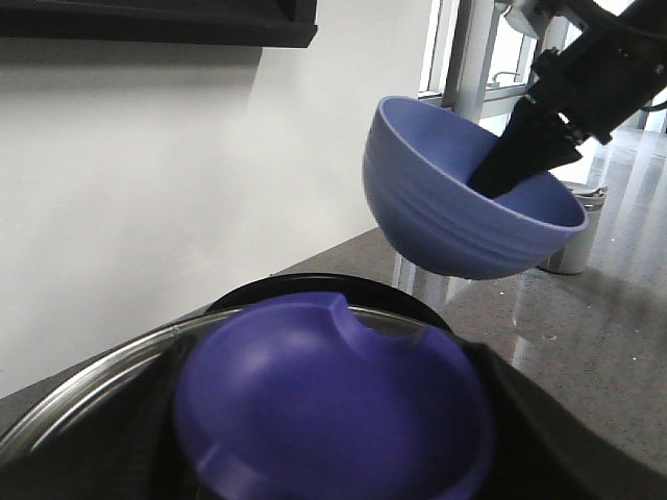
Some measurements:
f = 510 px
what depth is point (513, 308) at
Give it in metres. Tell me briefly.
=> 0.670 m from the camera.
For point (495, 165) and point (510, 465), how much farther from the camera is the first, in metres? Tell me briefly.
=> Just about 0.289 m.
What distance is point (136, 422) from the camera at, in metres? Tell me briefly.
=> That's 0.074 m.
distance camera point (6, 427)
Give it in metres. Tell me briefly.
=> About 0.411 m from the camera.
